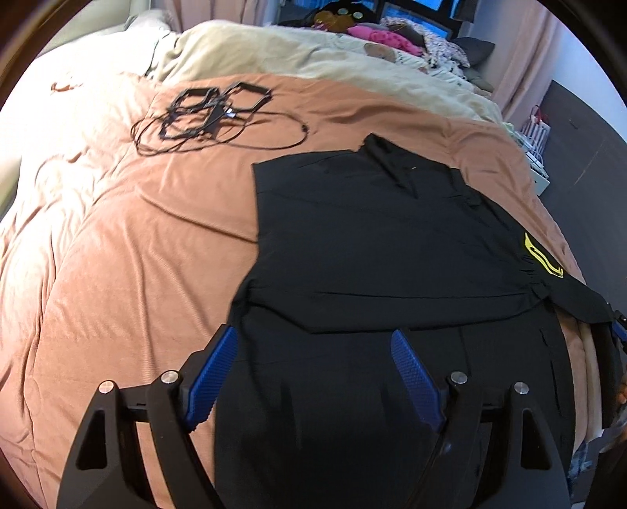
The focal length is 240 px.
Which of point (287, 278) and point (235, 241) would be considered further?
point (235, 241)

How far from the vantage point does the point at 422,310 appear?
24.6cm

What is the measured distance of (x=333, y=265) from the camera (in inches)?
10.09

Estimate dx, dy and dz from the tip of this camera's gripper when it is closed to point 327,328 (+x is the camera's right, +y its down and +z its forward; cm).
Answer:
(1.3, 2.3, 8.9)

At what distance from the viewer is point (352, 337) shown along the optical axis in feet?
0.719

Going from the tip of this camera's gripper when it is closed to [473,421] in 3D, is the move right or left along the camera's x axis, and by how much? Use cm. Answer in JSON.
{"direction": "right", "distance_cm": 4.7}

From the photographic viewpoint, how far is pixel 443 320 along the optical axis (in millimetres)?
243

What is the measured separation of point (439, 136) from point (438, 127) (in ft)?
0.086

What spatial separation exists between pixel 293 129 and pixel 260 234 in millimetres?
302

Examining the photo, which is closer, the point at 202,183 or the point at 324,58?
the point at 202,183

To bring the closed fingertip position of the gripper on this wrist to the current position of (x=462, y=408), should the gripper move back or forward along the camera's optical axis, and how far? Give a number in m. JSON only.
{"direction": "back", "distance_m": 0.076}

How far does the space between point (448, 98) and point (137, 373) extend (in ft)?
3.512

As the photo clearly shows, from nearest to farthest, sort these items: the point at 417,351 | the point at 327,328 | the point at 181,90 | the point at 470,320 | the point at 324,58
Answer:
the point at 417,351 → the point at 327,328 → the point at 470,320 → the point at 181,90 → the point at 324,58

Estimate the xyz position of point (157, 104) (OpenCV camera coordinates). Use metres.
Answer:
(-0.366, -0.379, 0.380)

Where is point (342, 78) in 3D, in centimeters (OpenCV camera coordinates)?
(9.0, -59.4, 59.0)

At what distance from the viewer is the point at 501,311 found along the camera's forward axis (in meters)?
0.264

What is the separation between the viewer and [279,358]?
19.8cm

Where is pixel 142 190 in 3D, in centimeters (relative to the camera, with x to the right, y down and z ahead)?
(-26.9, -12.0, 29.5)

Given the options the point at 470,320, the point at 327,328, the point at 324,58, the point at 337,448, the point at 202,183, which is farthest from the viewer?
the point at 324,58

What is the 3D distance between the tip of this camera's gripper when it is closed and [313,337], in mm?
89

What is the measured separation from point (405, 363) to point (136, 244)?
31.3 centimetres

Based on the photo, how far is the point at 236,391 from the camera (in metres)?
0.173

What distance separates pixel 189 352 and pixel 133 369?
2.55 inches

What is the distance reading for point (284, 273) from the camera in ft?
0.763

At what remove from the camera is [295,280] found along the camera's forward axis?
0.234 m

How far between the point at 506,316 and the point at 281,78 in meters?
0.687
